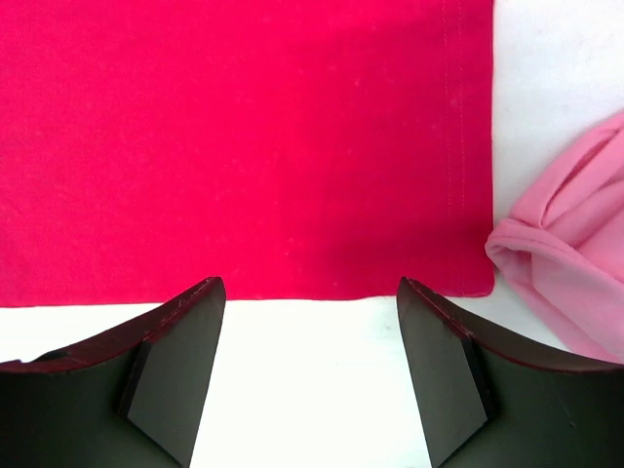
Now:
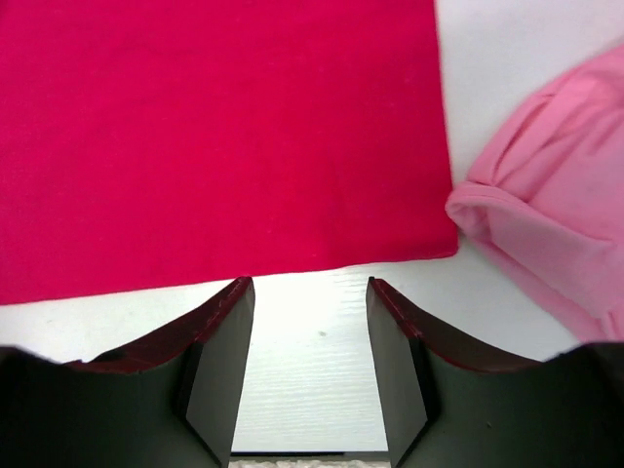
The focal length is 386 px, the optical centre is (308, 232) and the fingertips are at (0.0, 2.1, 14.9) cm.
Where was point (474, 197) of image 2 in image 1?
[518, 240]
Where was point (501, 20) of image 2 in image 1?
[566, 41]
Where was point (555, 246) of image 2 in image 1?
[606, 301]
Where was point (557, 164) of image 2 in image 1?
[616, 209]
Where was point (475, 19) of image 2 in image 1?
[536, 38]
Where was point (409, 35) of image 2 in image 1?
[460, 52]
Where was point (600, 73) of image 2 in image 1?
out of view
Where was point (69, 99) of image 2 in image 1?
[72, 94]
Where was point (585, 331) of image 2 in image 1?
out of view
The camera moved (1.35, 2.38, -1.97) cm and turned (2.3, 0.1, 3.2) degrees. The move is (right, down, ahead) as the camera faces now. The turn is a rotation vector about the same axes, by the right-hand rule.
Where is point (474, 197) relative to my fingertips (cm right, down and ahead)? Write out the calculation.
Same point in image 1: (518, 240)
Lens distortion: small
With the camera's turn undone = (518, 240) rotated by (-2.3, -0.1, -3.2) degrees = (518, 244)
Parallax in y = 244 - 197 = 47 px
Pixels from centre = 244 - 232 = 12 px
Depth = (focal length * move down - pixels from centre * move ahead) / parallax = (386 * 2.38 - 12 * (-1.97)) / 47 = (918.68 - (-23.64)) / 47 = 942.32 / 47 = 20.0 cm
Right of the camera = (x - centre x) * depth / focal length = (474 - 308) * 20.0 / 386 = 8.6 cm
Down from the camera = (y - centre y) * depth / focal length = (197 - 232) * 20.0 / 386 = -1.8 cm
Offset = (right, down, depth) - fingertips = (8.6, -1.8, 20.0) - (0.0, 2.1, 14.9) = (8.6, -3.9, 5.1) cm
Between the fingers? no
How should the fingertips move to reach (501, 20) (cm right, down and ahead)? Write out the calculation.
Same point in image 1: (566, 41)
Lens distortion: small
With the camera's turn undone = (566, 41) rotated by (-2.3, -0.1, -3.2) degrees = (550, 46)
Parallax in x = 550 - 501 = 49 px
Pixels from centre = 550 - 308 = 242 px
Depth = (focal length * move right - pixels from centre * move ahead) / parallax = (386 * 1.35 - 242 * (-1.97)) / 49 = (521.1 - (-476.74)) / 49 = 997.84 / 49 = 20.4 cm
Right of the camera ~ 10.4 cm
Down from the camera ~ -11.4 cm
Offset = (right, down, depth) - fingertips = (10.4, -11.4, 20.4) - (0.0, 2.1, 14.9) = (10.4, -13.5, 5.5) cm
Between the fingers? no
